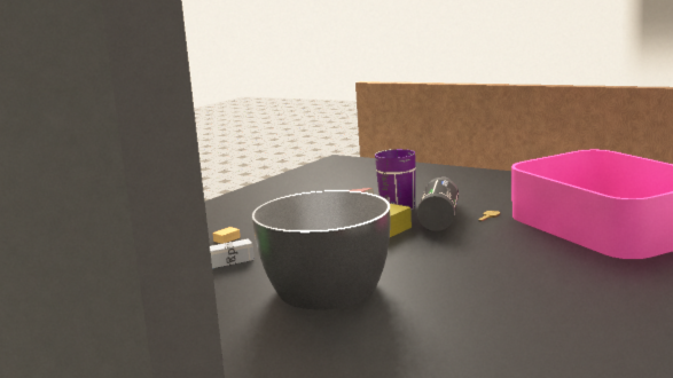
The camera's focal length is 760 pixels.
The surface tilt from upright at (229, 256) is 0 deg.
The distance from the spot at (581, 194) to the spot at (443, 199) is 192 mm.
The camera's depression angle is 15 deg.
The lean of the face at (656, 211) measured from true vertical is 0 deg.
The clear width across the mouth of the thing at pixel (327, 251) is 158 mm.
